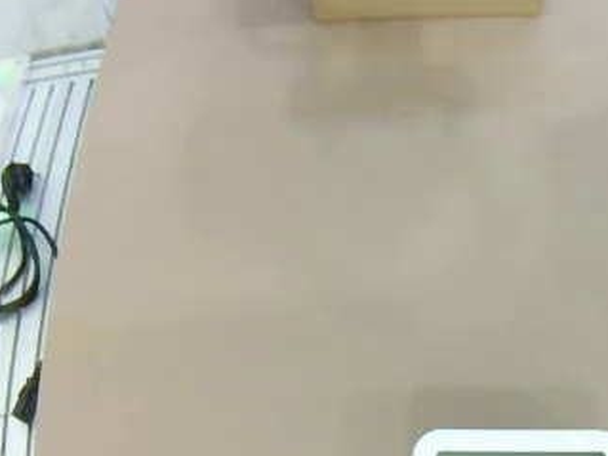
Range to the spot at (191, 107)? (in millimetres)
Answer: I'd estimate 661mm.
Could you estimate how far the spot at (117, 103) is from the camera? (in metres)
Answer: Estimated at 0.68m.
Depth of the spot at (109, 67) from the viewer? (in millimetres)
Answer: 711mm, roughly.
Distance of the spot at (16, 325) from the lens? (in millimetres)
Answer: Looks like 704mm.
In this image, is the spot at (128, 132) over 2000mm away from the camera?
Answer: No
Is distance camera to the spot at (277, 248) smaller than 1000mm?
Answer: Yes
